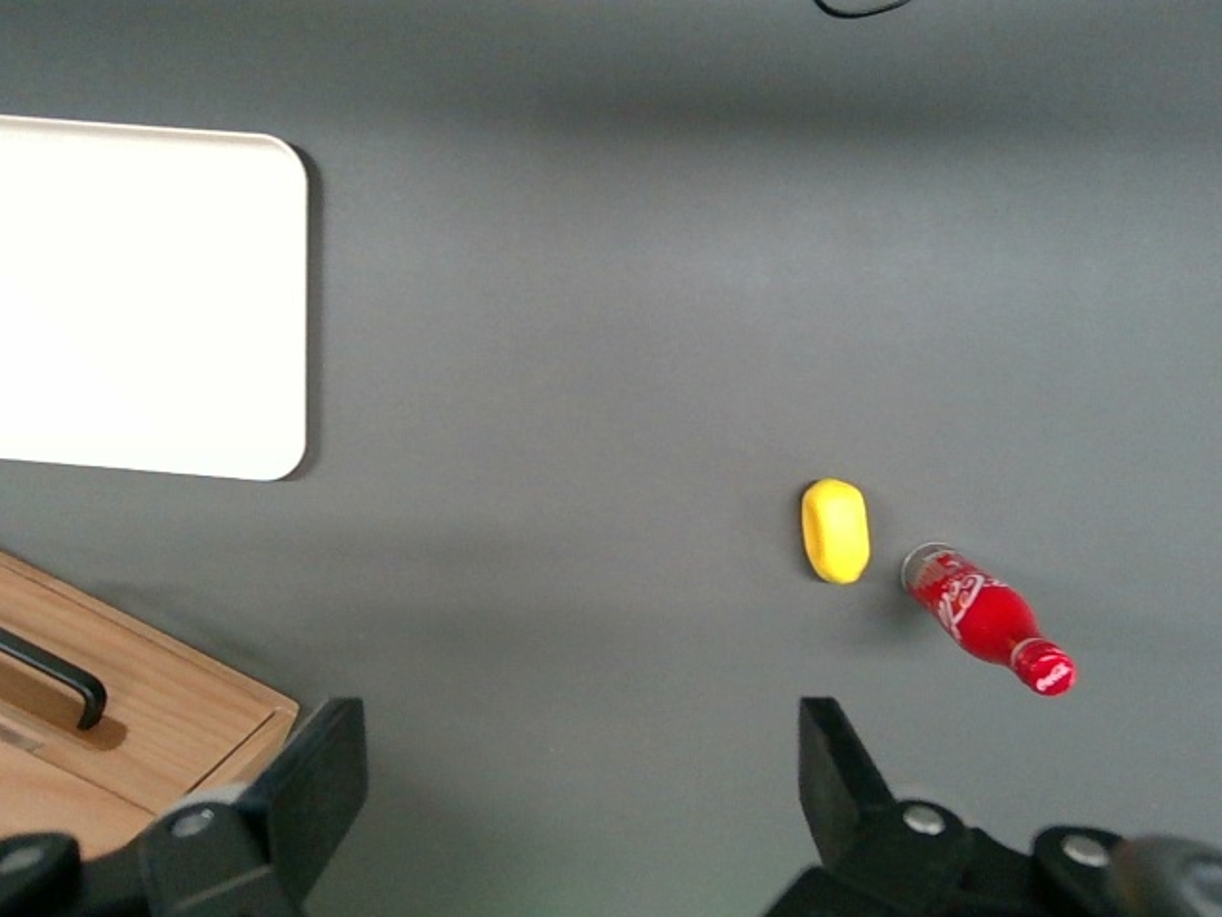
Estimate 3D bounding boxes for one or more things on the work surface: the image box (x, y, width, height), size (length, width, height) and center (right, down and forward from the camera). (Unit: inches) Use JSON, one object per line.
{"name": "red Coca-Cola bottle", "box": [901, 543, 176, 152], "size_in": [1.7, 1.3, 7.5], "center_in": [9.7, 3.9, 19.6]}
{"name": "yellow soap bar", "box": [802, 478, 69, 107], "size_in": [2.9, 1.8, 1.8], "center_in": [6.7, 2.1, 22.2]}

